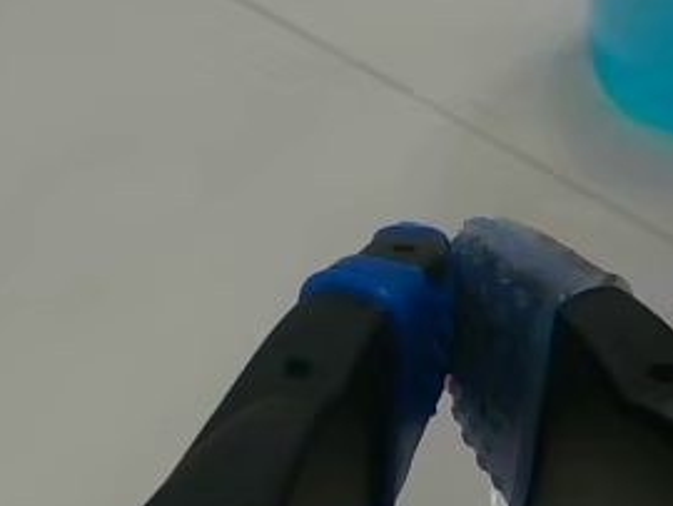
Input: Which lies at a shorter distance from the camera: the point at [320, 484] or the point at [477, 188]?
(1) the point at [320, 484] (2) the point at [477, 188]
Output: (1) the point at [320, 484]
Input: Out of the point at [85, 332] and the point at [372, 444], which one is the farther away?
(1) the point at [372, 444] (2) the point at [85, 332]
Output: (2) the point at [85, 332]
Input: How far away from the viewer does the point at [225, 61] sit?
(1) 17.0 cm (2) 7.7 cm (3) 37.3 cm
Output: (3) 37.3 cm
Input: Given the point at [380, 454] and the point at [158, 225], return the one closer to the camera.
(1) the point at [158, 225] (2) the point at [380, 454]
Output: (2) the point at [380, 454]
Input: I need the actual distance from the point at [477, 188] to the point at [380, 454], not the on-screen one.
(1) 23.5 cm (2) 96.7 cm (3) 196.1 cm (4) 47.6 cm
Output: (1) 23.5 cm
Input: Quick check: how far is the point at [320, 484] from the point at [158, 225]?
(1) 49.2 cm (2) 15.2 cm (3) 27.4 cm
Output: (3) 27.4 cm
